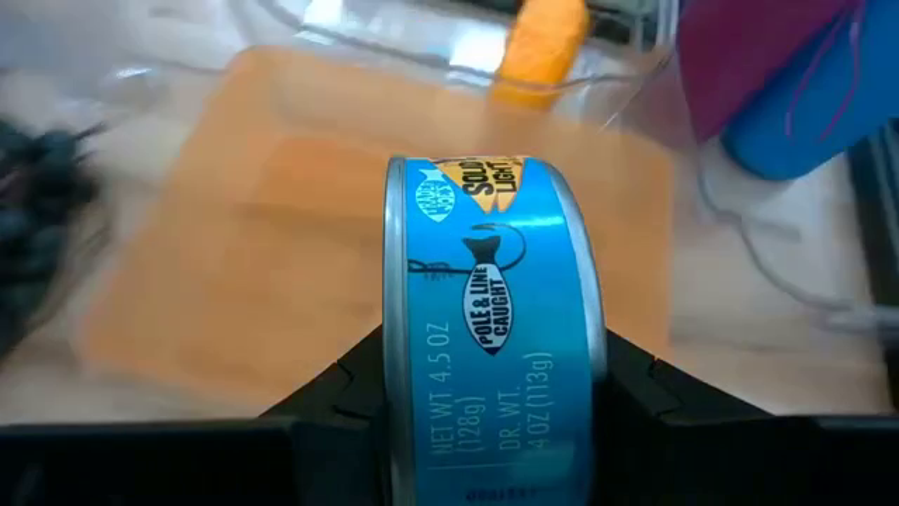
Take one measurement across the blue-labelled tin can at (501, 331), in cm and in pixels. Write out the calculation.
Real span ≈ 3.4 cm
Endpoints: (384, 331), (603, 331)
Apparent span = 603 − 384 = 219 px
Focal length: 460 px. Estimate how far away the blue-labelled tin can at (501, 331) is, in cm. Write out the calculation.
Distance from the camera = focal length × real span / apparent span = 460 × 3.4 / 219 = 7.1 cm
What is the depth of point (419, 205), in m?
0.080
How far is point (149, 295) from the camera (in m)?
0.263
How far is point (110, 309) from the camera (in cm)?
25.8
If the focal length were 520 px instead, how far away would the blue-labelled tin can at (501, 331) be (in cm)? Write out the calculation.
Distance from the camera = focal length × real span / apparent span = 520 × 3.4 / 219 = 8.1 cm
